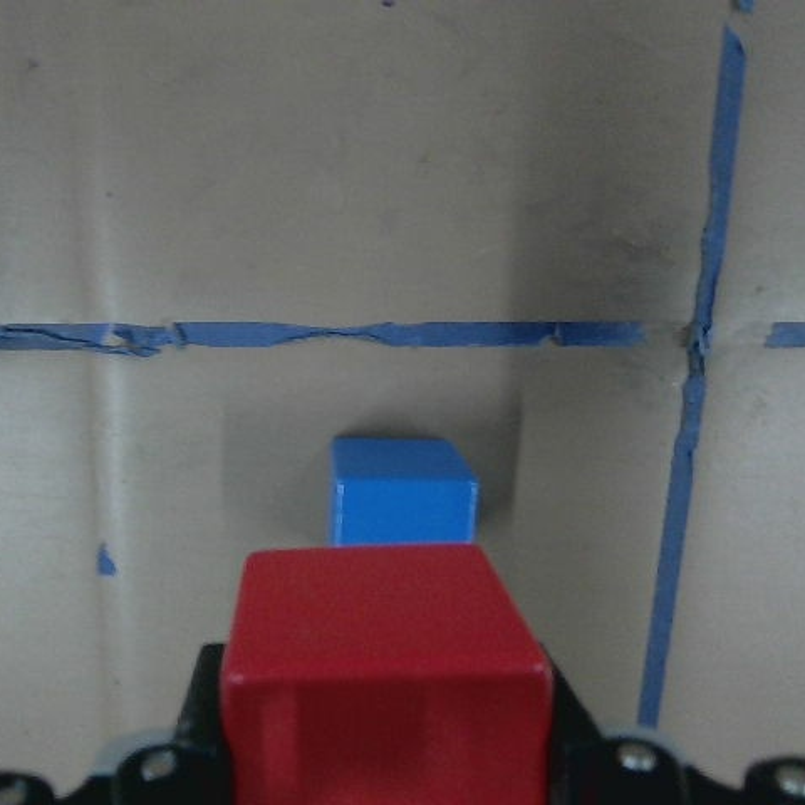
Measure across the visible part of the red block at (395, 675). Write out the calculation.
True size ~ 4.8 cm
Edges: (222, 675), (550, 675)
Size in the image = 550 - 222 = 328 px
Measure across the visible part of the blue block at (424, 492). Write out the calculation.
True size ~ 4.9 cm
Edges: (334, 492), (477, 492)
Size in the image = 477 - 334 = 143 px
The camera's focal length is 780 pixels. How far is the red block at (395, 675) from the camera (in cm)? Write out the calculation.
Distance = focal length * true size / size in the image = 780 * 4.8 / 328 = 11.4 cm
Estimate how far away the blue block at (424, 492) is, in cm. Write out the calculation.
Distance = focal length * true size / size in the image = 780 * 4.9 / 143 = 26.7 cm
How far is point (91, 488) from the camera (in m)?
0.32
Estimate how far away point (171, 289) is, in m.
0.30
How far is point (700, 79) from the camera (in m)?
0.29
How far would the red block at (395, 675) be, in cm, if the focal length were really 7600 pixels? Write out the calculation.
Distance = focal length * true size / size in the image = 7600 * 4.8 / 328 = 111.2 cm
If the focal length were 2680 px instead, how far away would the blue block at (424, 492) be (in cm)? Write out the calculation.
Distance = focal length * true size / size in the image = 2680 * 4.9 / 143 = 91.8 cm
